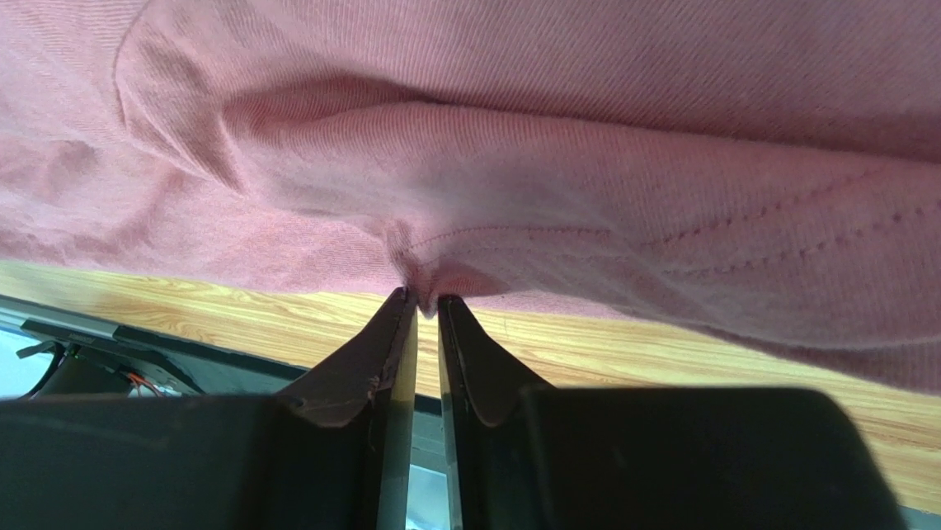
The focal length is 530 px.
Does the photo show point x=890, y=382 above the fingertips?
No.
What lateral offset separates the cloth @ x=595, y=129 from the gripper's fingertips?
I'd say 27 mm right.
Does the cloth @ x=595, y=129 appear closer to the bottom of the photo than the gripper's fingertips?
No.
